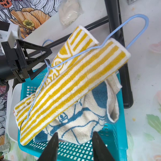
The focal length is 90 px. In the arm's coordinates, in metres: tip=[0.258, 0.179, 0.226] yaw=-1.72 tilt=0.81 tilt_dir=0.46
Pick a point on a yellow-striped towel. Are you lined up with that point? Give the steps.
Yellow-striped towel: pixel (73, 83)
Spot straight below the gripper: (103, 117)
Offset right in the picture ≈ -0.044 m
Offset up in the picture ≈ 0.066 m
Picture right, in the arm's axes = (cos(yaw), sin(yaw)) = (cos(-1.72), sin(-1.72)) = (-0.149, -0.989)
Picture up, in the arm's axes = (-sin(yaw), cos(yaw)) = (0.989, -0.149)
Move = offset right × picture right + offset up × picture up = -0.044 × (-0.149, -0.989) + 0.066 × (0.989, -0.149) = (0.072, 0.034) m
Goal = tip + move = (0.258, 0.179) + (0.072, 0.034) = (0.330, 0.213) m
Distance to move = √(0.072² + 0.034²) = 0.080 m
Lined up (within 0.02 m)? 0.080 ≥ 0.02, so no
